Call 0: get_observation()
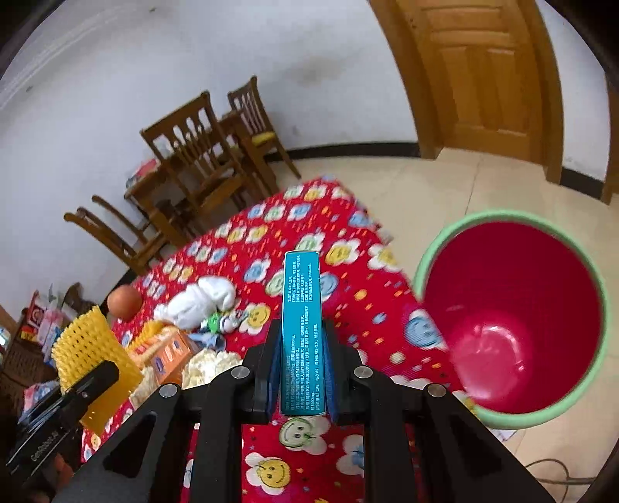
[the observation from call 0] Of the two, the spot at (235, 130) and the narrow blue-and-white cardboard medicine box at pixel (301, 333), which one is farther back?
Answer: the spot at (235, 130)
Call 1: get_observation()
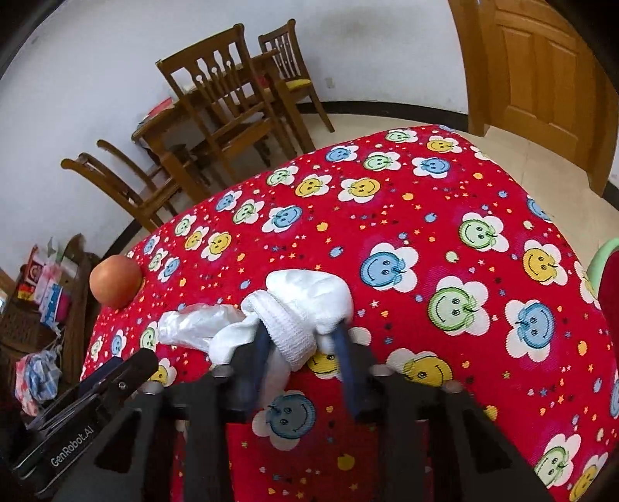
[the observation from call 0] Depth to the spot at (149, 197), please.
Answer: 1.007 metres
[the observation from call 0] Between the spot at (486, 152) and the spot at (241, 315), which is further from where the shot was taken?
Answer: the spot at (486, 152)
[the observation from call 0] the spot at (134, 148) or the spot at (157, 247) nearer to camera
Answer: the spot at (157, 247)
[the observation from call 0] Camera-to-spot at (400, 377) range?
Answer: 0.142 metres
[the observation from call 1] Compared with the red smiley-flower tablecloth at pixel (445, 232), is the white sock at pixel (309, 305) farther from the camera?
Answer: no
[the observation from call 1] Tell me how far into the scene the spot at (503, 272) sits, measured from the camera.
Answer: 0.106 metres
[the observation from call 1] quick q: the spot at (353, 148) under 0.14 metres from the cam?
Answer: no
